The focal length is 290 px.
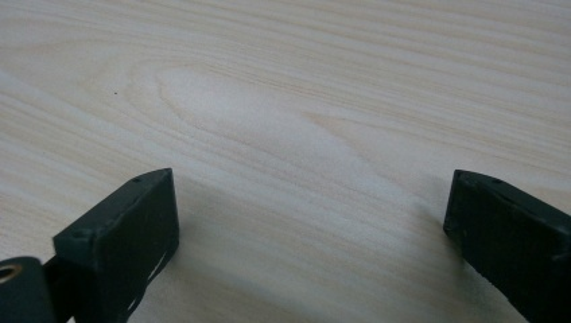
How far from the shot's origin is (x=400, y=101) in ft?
0.40

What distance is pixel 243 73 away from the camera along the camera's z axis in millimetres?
130

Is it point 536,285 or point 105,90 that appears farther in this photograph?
point 105,90

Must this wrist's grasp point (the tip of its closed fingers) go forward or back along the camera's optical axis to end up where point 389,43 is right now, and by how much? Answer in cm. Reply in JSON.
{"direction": "forward", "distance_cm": 2.6}

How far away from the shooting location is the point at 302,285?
90 millimetres

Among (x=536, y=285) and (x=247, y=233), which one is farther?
(x=247, y=233)

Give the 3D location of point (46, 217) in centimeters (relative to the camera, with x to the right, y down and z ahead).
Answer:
(-8.2, 1.9, 10.0)

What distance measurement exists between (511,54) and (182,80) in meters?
0.15

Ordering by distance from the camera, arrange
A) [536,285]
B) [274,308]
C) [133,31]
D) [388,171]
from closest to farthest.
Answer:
[536,285], [274,308], [388,171], [133,31]

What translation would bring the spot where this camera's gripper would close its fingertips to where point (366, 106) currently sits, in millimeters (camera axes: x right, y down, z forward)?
(25, -29, 9)

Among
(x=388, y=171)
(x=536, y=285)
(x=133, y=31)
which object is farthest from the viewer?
(x=133, y=31)

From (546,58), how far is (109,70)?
20.0 centimetres

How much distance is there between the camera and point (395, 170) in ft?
0.35

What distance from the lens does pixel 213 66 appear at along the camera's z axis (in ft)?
0.43

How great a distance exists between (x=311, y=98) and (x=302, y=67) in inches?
0.72

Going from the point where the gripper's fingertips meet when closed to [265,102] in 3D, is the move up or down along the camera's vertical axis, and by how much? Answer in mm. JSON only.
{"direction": "up", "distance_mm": 31}

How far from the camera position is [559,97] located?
0.405ft

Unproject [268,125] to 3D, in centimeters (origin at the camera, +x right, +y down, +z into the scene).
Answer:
(-0.7, -1.4, 11.7)

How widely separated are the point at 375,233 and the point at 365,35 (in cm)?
9.6

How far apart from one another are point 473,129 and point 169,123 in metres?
0.12

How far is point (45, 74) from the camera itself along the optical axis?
131 millimetres

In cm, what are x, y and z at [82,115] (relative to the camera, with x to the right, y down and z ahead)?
(-8.4, -1.9, 12.1)

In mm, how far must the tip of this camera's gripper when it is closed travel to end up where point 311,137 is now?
16

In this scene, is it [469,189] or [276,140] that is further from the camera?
[276,140]

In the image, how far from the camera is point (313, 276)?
0.09 m

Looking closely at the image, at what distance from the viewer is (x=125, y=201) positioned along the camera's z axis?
6.2 centimetres

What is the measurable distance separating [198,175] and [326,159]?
48 mm
